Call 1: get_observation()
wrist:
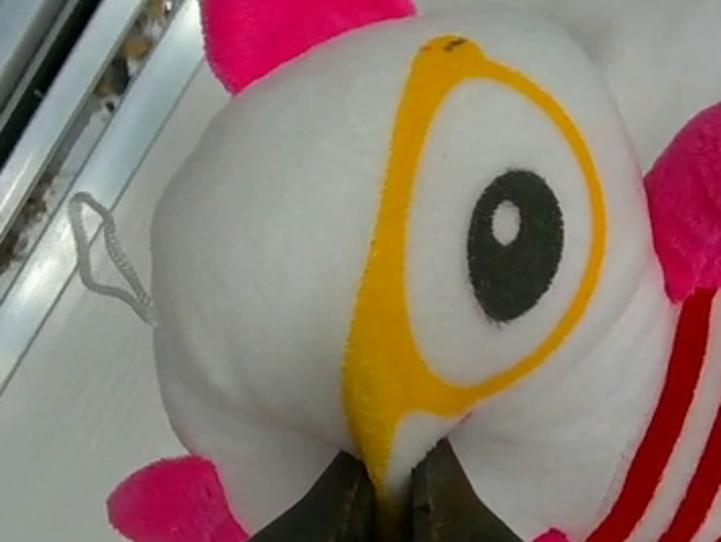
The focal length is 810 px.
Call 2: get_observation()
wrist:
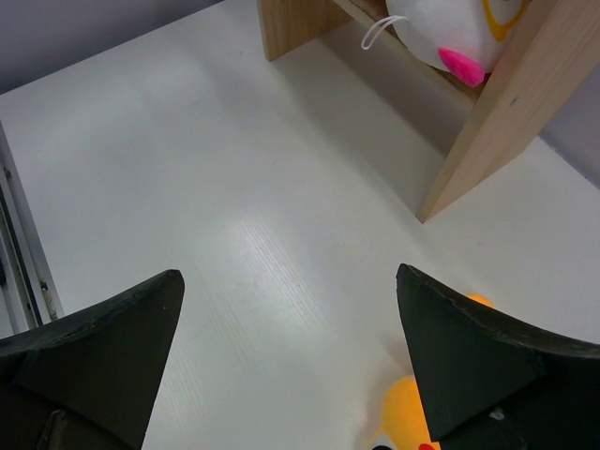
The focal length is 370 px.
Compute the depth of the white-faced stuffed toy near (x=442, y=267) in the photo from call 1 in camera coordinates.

It's roughly 125 mm from the lens.

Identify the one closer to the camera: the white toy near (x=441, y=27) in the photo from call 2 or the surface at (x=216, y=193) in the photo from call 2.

The white toy near (x=441, y=27) in the photo from call 2 is closer to the camera.

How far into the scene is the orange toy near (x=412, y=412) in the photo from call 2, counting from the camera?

I'd estimate 329 mm.

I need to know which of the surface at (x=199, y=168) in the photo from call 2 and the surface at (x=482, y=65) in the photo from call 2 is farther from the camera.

The surface at (x=199, y=168) in the photo from call 2, by depth.

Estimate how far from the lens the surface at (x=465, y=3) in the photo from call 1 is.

246 mm, roughly.

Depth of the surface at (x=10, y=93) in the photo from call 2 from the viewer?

That's 625 mm.

